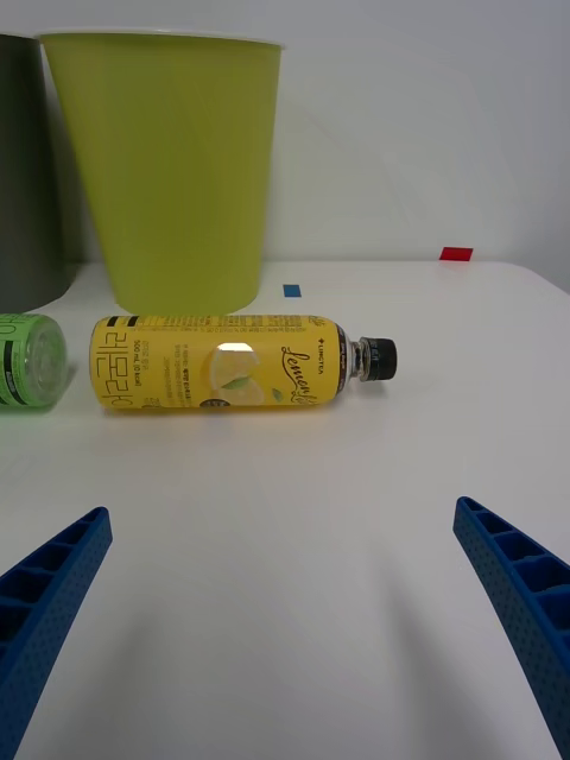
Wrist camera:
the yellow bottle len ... 20 centimetres
